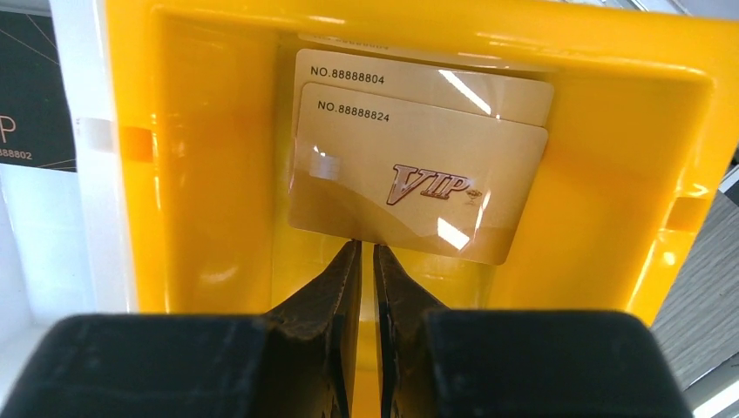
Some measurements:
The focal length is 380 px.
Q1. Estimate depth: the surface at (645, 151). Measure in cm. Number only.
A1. 7.9

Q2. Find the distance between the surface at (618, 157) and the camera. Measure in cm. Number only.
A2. 8.8

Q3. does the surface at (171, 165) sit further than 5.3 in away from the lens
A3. No.

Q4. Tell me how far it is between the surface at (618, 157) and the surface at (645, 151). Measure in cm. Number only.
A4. 0.8

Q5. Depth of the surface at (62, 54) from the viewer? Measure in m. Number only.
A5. 0.071

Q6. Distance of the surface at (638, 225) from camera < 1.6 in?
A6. No.

